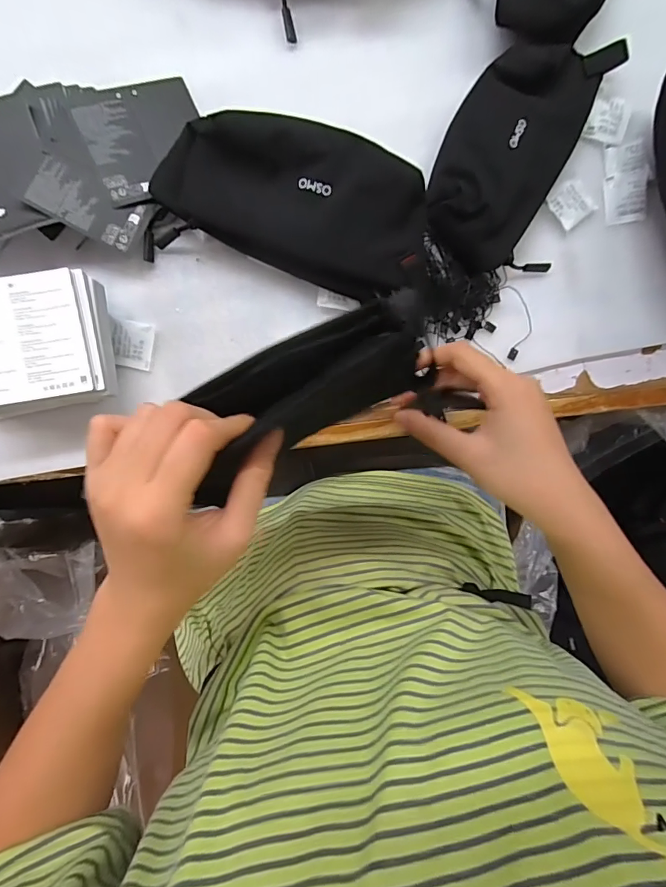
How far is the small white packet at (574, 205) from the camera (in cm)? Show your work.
Endpoints: (557, 185), (583, 221)
Physical size ≈ 3.9 cm
Size in the image = sqrt((583 - 557)^2 + (221 - 185)^2) = 44 px
Focal length ≈ 430 px
Distance from the camera = focal length * physical size / size in the image = 430 * 3.9 / 44 = 38.1 cm
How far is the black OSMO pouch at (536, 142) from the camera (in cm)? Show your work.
Endpoints: (612, 43), (477, 273)
Physical size ≈ 22.9 cm
Size in the image = sqrt((612 - 477)^2 + (273 - 43)^2) = 267 px
Distance from the camera = focal length * physical size / size in the image = 430 * 22.9 / 267 = 36.9 cm
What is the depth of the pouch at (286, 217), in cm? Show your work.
Endpoints: (161, 160), (423, 277)
Physical size ≈ 23.2 cm
Size in the image = sqrt((423 - 161)^2 + (277 - 160)^2) = 287 px
Distance from the camera = focal length * physical size / size in the image = 430 * 23.2 / 287 = 34.8 cm
